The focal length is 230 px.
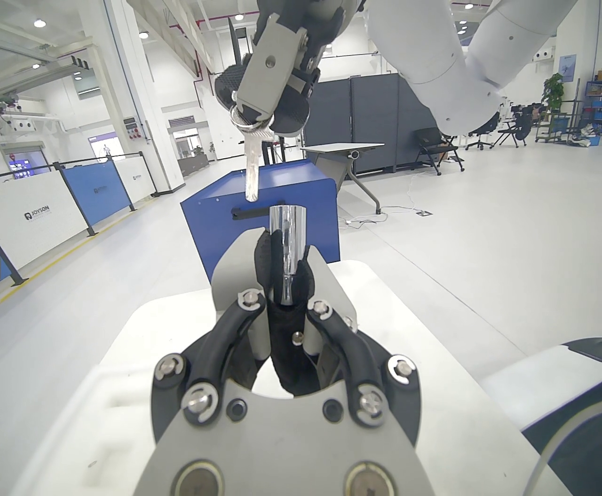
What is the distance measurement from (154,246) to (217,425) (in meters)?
3.184

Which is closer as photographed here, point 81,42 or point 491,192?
point 491,192

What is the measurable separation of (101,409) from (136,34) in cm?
647.9

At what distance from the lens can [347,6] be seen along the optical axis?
13.5 cm

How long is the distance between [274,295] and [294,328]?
0.061 feet

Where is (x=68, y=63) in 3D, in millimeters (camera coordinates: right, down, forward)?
(-4560, -3917, 4087)

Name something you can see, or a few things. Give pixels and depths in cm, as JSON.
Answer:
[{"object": "lock", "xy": [287, 234], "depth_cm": 11.8}, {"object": "silver key", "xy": [251, 163], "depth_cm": 13.5}, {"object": "blue cabinet", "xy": [212, 220], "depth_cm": 60.4}]

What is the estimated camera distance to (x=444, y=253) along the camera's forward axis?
5.566 feet

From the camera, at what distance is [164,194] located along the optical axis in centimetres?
580.5

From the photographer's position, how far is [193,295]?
57.7 centimetres

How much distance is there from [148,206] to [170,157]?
4.991 ft

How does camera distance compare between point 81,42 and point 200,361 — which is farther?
point 81,42

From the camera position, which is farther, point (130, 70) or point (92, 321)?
point (130, 70)

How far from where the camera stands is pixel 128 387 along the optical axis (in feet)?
1.051

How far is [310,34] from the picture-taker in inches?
4.82

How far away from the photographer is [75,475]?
21.6cm

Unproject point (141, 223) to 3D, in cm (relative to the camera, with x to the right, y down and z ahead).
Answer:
(-253.7, -49.1, 383.1)

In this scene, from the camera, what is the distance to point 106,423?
0.274 m
